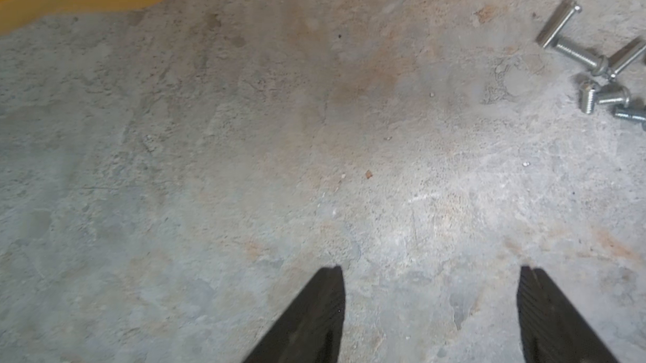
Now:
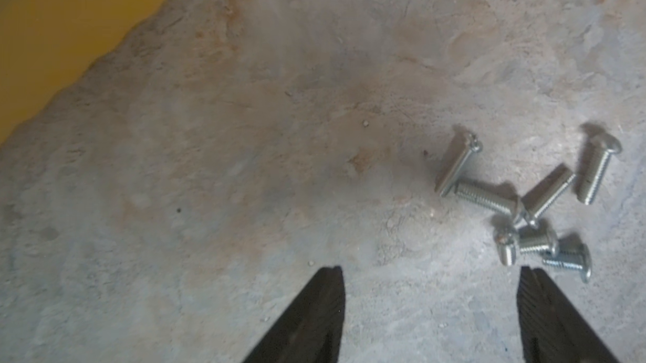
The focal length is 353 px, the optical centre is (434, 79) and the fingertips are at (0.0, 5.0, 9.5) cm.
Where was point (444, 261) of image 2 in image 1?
[535, 107]
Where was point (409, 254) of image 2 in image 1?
[509, 97]
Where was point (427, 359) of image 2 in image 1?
[509, 192]
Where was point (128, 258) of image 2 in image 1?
[293, 71]
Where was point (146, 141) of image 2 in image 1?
out of view
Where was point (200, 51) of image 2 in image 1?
out of view
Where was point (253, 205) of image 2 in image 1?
[396, 39]
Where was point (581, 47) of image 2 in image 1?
out of view
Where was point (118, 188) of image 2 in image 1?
[298, 11]
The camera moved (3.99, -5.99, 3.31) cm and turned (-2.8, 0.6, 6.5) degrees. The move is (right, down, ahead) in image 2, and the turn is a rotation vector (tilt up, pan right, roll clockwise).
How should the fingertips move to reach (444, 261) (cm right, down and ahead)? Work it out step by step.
In image 1: (535, 107)
Lens distortion: small
With the camera's turn undone = (535, 107) rotated by (2.8, -0.6, -6.5) degrees = (532, 78)
Shift in y = 78 - 261 = -183 px
Pixels from centre = 78 - 79 = -1 px
Depth = (focal length · move down - pixels from centre · move ahead) / shift = (353 · (-5.99) - (-1) · 3.31) / (-183) = (-2114.47 - (-3.31)) / (-183) = -2111.16 / (-183) = 11.5 cm
Right of the camera ≈ 0.3 cm
Down from the camera ≈ 5.5 cm
Offset = (right, down, depth) - fingertips = (0.3, 5.5, 11.5) - (0.0, 5.0, 9.5) = (0.3, 0.5, 2.0) cm
Between the fingers? no
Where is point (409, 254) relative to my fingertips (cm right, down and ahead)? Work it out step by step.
In image 1: (509, 97)
Lens distortion: small
With the camera's turn undone = (509, 97) rotated by (2.8, -0.6, -6.5) degrees = (506, 71)
Shift in y = 71 - 254 = -183 px
Pixels from centre = 71 - 79 = -8 px
Depth = (focal length · move down - pixels from centre · move ahead) / shift = (353 · (-5.99) - (-8) · 3.31) / (-183) = (-2114.47 - (-26.48)) / (-183) = -2087.99 / (-183) = 11.4 cm
Right of the camera ≈ -0.8 cm
Down from the camera ≈ 5.3 cm
Offset = (right, down, depth) - fingertips = (-0.8, 5.3, 11.4) - (0.0, 5.0, 9.5) = (-0.8, 0.3, 1.9) cm
Between the fingers? no
